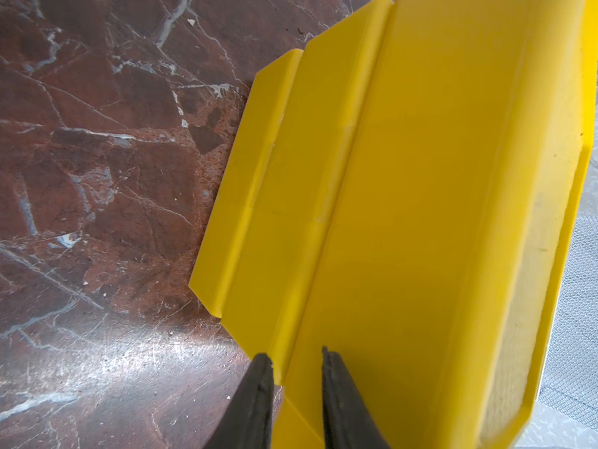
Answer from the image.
Q1. depth of the point at (x=565, y=206)
Options: 184.2 centimeters | 38.7 centimeters | 84.5 centimeters | 17.8 centimeters
A1. 17.8 centimeters

Q2. Can you measure the point at (x=112, y=405) to the point at (x=10, y=282)?
Options: 6.3 centimeters | 23.6 centimeters | 3.3 centimeters | 12.2 centimeters
A2. 12.2 centimeters

Q3. the point at (x=400, y=23) or the point at (x=422, y=321) nearer to camera
Options: the point at (x=400, y=23) | the point at (x=422, y=321)
A3. the point at (x=422, y=321)

